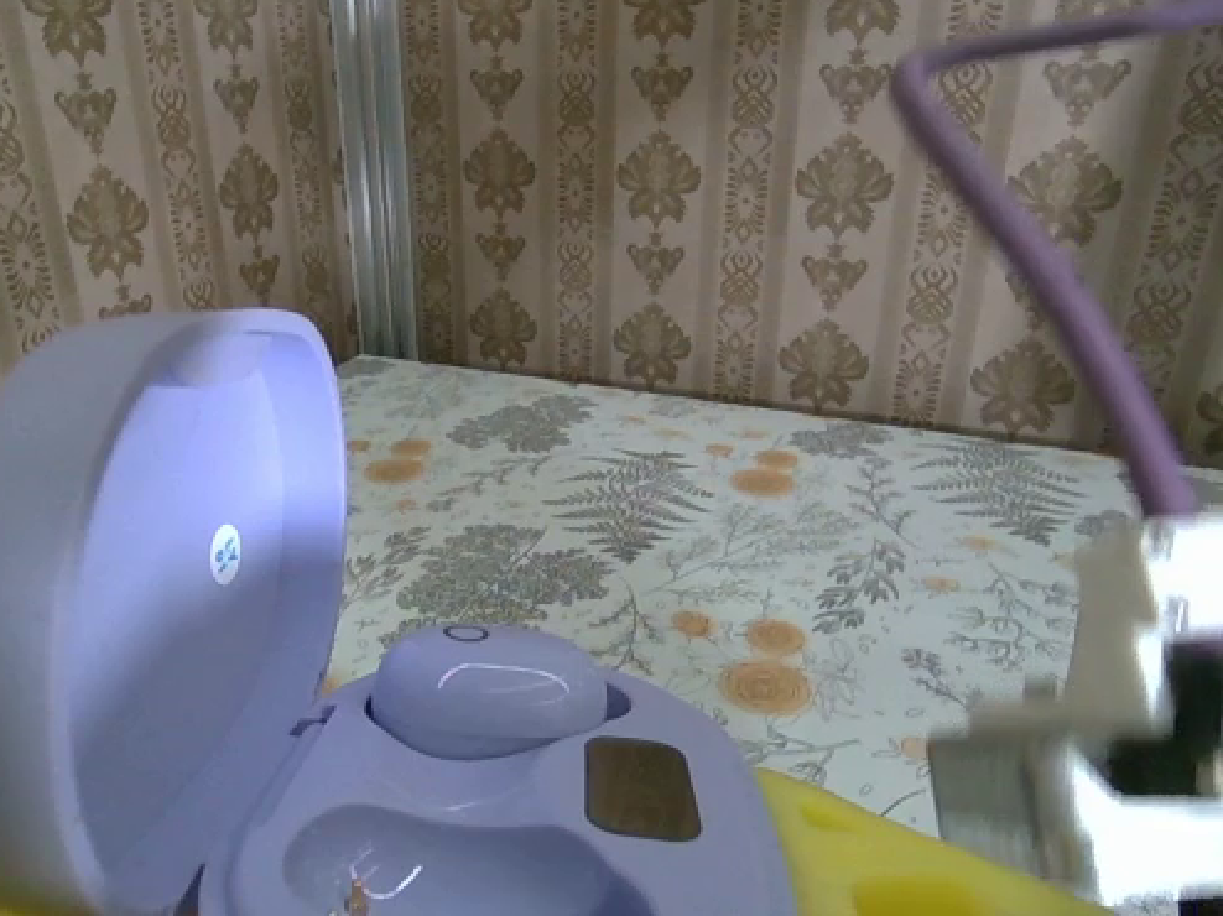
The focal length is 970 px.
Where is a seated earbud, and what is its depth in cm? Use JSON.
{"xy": [466, 691], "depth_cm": 8.3}
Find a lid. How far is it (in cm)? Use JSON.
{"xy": [137, 568], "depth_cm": 7.3}
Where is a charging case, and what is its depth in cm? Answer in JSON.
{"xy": [570, 902], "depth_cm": 6.6}
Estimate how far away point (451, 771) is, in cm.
7.7
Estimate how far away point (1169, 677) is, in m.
0.138
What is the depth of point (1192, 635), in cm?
13.7
